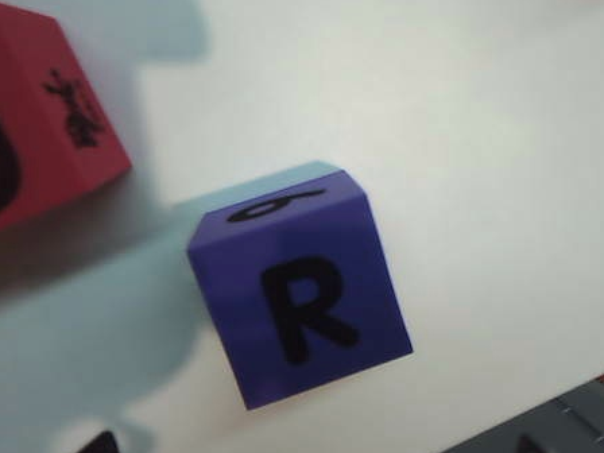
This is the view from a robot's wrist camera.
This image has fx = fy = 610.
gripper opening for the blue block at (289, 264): 4.9 cm
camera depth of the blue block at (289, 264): 16.7 cm
